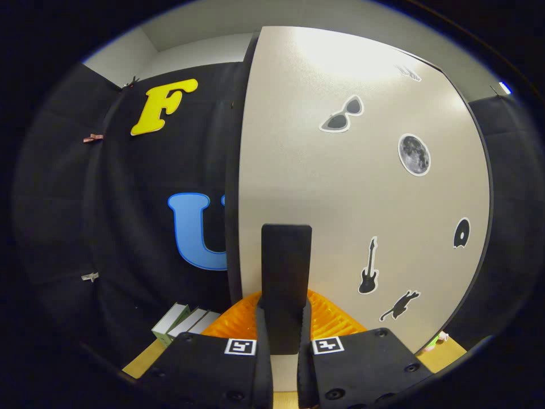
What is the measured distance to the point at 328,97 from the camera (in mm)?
125

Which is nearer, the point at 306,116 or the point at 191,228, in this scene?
the point at 306,116

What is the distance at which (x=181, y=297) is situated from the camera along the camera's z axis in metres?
0.56

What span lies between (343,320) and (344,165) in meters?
0.12

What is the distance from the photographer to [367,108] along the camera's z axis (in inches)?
4.85

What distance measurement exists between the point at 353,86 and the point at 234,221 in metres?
0.17

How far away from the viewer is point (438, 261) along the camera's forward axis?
0.12 metres

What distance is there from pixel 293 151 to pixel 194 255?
56.4 cm

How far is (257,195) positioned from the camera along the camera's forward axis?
133mm

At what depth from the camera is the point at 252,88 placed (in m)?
0.13

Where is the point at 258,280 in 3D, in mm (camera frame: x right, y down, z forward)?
(-12, 68, 133)

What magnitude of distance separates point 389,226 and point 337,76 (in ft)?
0.52

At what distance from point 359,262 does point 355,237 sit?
0.081ft

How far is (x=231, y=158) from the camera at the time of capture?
134 millimetres

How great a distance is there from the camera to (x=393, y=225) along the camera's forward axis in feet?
0.42

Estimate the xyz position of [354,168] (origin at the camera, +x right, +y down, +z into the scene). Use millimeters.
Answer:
(61, -31, 127)

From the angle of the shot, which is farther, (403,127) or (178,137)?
(178,137)

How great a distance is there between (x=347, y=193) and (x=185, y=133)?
630 millimetres

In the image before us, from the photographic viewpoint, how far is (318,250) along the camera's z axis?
0.13 m

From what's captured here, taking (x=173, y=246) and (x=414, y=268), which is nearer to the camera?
(x=414, y=268)

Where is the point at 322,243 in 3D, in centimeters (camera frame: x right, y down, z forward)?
(3.7, 3.3, 13.0)
